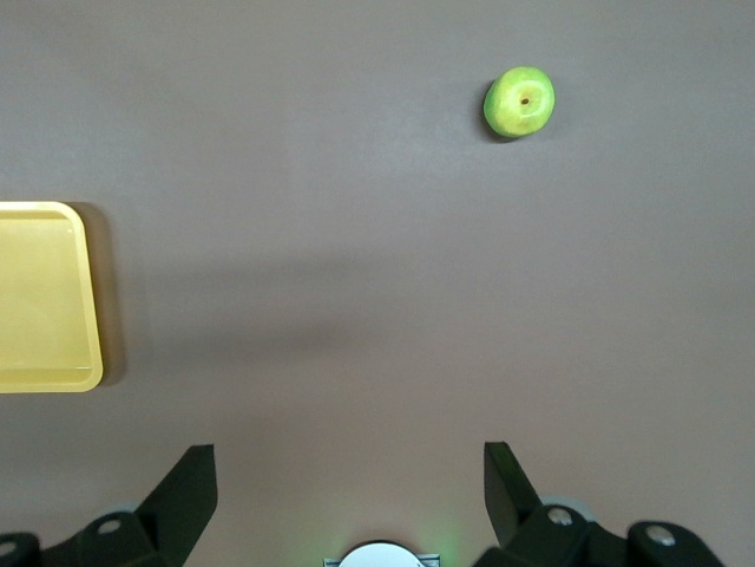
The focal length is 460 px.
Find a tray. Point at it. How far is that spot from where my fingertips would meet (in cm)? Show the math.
Where the fingertips would meet: at (350, 451), depth ≈ 16.4 cm
Tray: at (51, 353), depth ≈ 65.3 cm
Ahead = object depth - fingertip depth = 65.3 - 16.4 = 48.9 cm
Right of the fingertips ≈ -46.4 cm
Down from the fingertips ≈ 3.9 cm
Total distance = √(ahead² + right² + down²) = √(48.9² + (-46.4)² + 3.9²) = 67.5 cm
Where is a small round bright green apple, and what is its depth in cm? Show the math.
Location: (520, 100)
Opposite edges: (497, 79), (543, 125)
Apparent span = √((543 - 497)² + (125 - 79)²) = 65 px
Physical span ≈ 7.7 cm
Distance = focal length × physical span / apparent span = 460 × 7.7 / 65 = 54.5 cm
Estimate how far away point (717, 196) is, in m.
0.613
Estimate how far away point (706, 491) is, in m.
0.708
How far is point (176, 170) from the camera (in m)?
0.604
